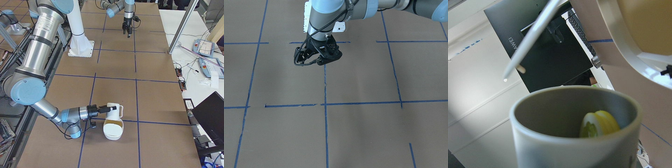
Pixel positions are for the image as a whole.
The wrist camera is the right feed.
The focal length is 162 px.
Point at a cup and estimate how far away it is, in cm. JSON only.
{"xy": [552, 146], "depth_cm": 7.8}
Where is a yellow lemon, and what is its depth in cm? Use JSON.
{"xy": [600, 123], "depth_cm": 11.5}
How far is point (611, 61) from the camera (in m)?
0.614
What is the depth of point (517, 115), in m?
0.118
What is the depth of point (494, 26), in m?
0.792
